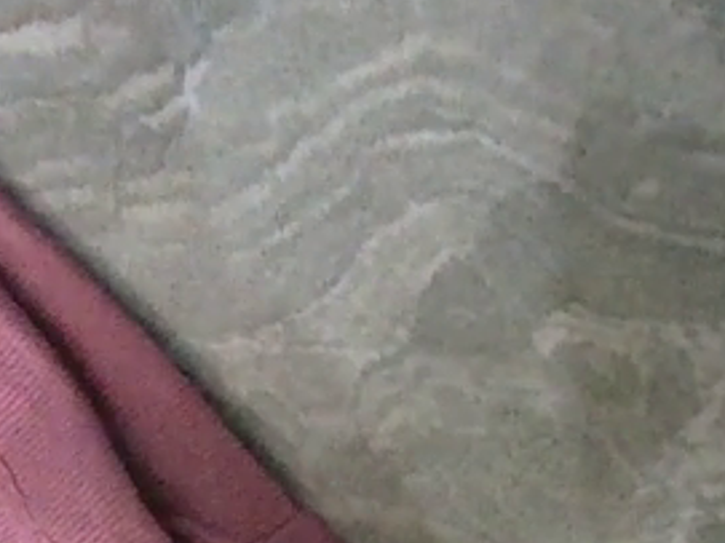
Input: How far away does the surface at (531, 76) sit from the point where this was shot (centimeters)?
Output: 6.7 centimeters
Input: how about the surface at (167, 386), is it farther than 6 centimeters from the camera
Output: yes
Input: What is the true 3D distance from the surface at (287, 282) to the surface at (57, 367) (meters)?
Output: 0.024 meters
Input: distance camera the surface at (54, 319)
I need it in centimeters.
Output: 9.0 centimeters
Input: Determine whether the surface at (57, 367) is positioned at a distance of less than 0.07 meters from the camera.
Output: no
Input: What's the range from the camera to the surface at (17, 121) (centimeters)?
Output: 8.5 centimeters
